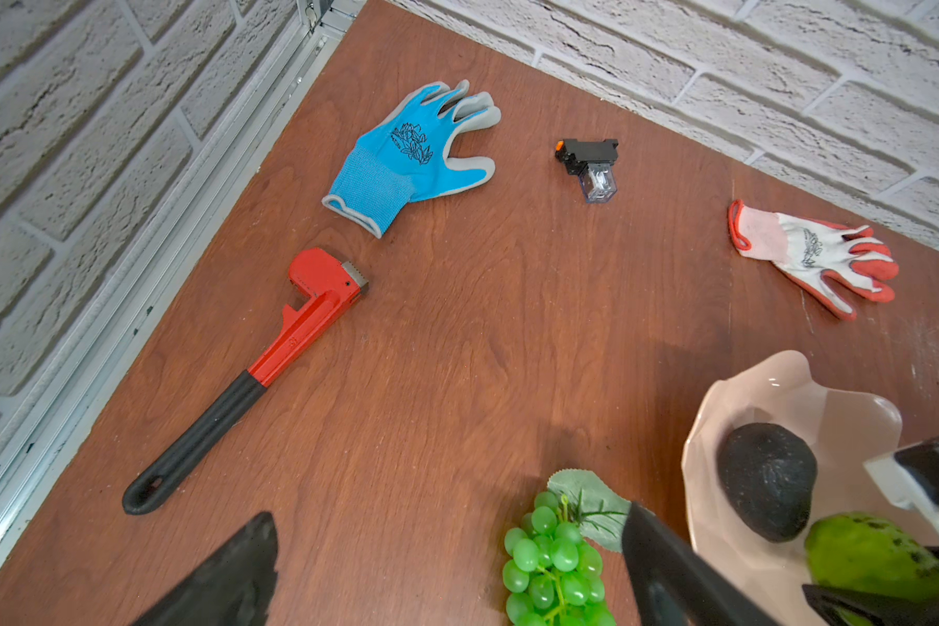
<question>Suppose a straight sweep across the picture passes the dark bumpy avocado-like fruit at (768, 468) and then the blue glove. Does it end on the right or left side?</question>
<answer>left</answer>
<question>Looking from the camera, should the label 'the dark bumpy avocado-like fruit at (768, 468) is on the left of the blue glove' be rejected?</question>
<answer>yes</answer>
